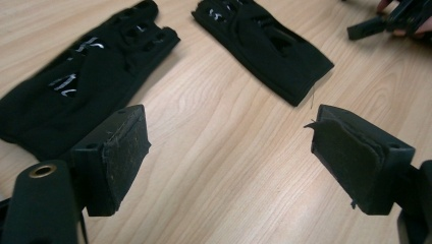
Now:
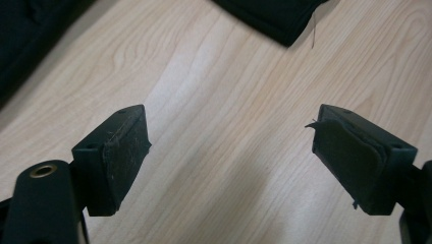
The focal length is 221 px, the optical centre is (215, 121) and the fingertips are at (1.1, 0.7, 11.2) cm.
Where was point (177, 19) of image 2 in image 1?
[221, 78]
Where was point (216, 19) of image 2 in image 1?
[247, 81]
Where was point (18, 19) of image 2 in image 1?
[121, 72]
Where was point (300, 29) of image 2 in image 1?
[304, 95]
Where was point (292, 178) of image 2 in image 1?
[294, 196]
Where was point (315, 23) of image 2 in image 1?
[313, 91]
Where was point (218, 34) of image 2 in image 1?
[248, 92]
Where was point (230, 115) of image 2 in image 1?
[255, 150]
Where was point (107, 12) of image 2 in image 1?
[173, 68]
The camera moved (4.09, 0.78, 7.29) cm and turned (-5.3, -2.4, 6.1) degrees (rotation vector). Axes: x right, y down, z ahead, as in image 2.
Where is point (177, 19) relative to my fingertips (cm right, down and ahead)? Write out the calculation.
Same point in image 1: (221, 78)
Lens distortion: small
Corrected for the turn = (221, 78) rotated by (5.3, 2.4, -6.1) degrees = (225, 55)
Parallax in x = 225 - 177 = 48 px
Pixels from centre = 225 - 215 = 10 px
Depth = (focal length * move right - pixels from centre * move ahead) / parallax = (221 * 4.09 - 10 * 7.29) / 48 = (903.89 - 72.9) / 48 = 830.99 / 48 = 17.3 cm
Right of the camera = (x - centre x) * depth / focal length = (177 - 215) * 17.3 / 221 = -3.0 cm
Down from the camera = (y - centre y) * depth / focal length = (19 - 121) * 17.3 / 221 = -8.0 cm
Offset = (right, down, depth) - fingertips = (-3.0, -8.0, 17.3) - (1.1, 0.7, 11.2) = (-4.1, -8.7, 6.1) cm
Between the fingers? no
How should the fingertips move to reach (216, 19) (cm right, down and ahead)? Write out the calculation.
Same point in image 1: (247, 81)
Lens distortion: small
Corrected for the turn = (247, 81) rotated by (5.3, 2.4, -6.1) degrees = (252, 55)
Parallax in x = 252 - 216 = 36 px
Pixels from centre = 252 - 215 = 37 px
Depth = (focal length * move right - pixels from centre * move ahead) / parallax = (221 * 4.09 - 37 * 7.29) / 36 = (903.89 - 269.73) / 36 = 634.16 / 36 = 17.6 cm
Right of the camera = (x - centre x) * depth / focal length = (216 - 215) * 17.6 / 221 = 0.1 cm
Down from the camera = (y - centre y) * depth / focal length = (19 - 121) * 17.6 / 221 = -8.1 cm
Offset = (right, down, depth) - fingertips = (0.1, -8.1, 17.6) - (1.1, 0.7, 11.2) = (-1.0, -8.8, 6.4) cm
Between the fingers? no
